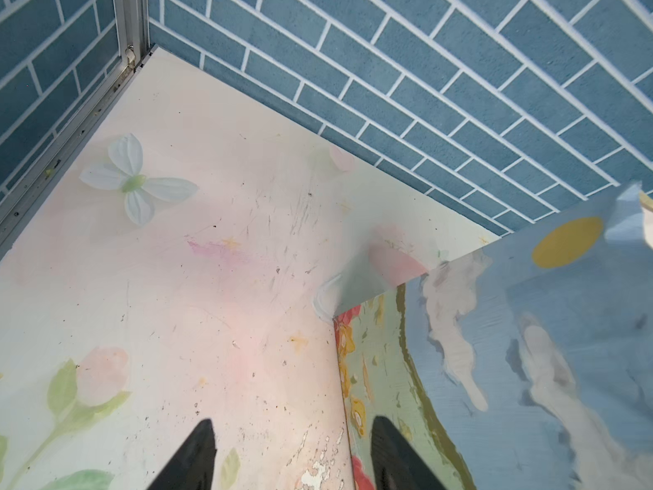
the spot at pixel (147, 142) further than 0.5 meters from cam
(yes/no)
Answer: no
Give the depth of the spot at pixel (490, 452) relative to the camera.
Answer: 0.167 meters
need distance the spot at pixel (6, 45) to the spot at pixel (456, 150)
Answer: 0.597 meters
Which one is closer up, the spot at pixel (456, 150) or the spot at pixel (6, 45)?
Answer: the spot at pixel (6, 45)
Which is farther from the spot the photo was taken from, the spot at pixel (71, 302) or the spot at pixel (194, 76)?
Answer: the spot at pixel (194, 76)
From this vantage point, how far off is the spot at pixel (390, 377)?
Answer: 0.248 meters
